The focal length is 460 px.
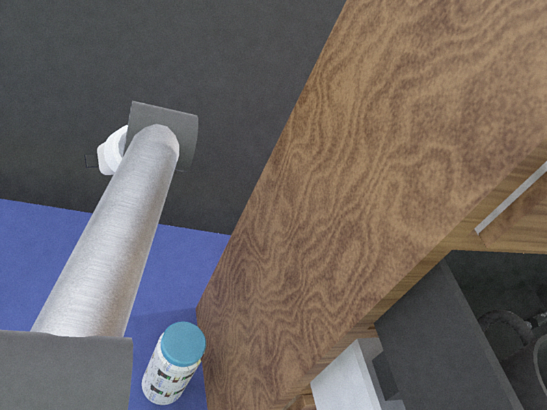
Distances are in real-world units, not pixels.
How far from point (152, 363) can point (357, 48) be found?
1.627 ft

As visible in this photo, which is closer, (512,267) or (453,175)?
(453,175)

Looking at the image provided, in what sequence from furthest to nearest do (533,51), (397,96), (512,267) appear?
(512,267), (397,96), (533,51)

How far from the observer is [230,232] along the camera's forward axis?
1.199 meters

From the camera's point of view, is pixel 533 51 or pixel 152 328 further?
pixel 152 328

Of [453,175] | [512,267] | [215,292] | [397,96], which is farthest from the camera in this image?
[215,292]

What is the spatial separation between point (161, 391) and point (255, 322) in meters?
0.207

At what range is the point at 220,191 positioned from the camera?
108.1cm

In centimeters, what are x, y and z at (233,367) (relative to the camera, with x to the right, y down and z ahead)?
(-5.5, 22.4, 63.7)

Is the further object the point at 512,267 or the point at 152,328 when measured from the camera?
the point at 152,328

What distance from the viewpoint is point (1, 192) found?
102.0cm

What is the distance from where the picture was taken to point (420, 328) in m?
0.354

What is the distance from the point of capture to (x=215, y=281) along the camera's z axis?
2.425 feet

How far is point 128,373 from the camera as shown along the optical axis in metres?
0.250

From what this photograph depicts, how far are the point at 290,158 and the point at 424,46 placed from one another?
0.217 meters

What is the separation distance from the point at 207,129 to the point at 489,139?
0.726 m

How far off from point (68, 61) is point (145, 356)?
520 mm

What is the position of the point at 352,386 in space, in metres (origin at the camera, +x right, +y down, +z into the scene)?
(0.073, 0.168, 0.428)

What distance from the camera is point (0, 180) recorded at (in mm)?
993

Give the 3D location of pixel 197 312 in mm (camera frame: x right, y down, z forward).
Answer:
(-134, 191, 819)

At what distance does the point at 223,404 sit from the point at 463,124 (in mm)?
534

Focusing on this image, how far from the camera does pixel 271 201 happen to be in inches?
22.05

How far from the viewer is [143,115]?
1.732 feet
